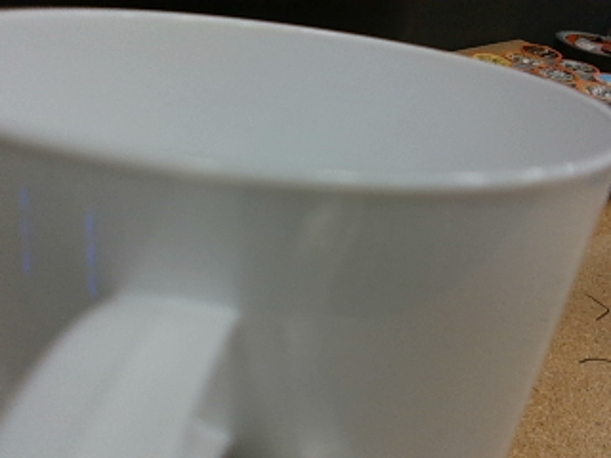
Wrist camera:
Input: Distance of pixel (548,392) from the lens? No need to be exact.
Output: roughly 32 cm
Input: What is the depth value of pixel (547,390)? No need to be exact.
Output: roughly 32 cm
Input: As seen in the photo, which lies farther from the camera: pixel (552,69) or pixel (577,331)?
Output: pixel (552,69)
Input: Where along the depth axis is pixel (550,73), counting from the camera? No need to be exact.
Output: roughly 64 cm
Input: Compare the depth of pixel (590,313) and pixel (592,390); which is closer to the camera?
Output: pixel (592,390)
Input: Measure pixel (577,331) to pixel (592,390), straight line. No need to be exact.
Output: roughly 5 cm
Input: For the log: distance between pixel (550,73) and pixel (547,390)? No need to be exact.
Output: roughly 44 cm
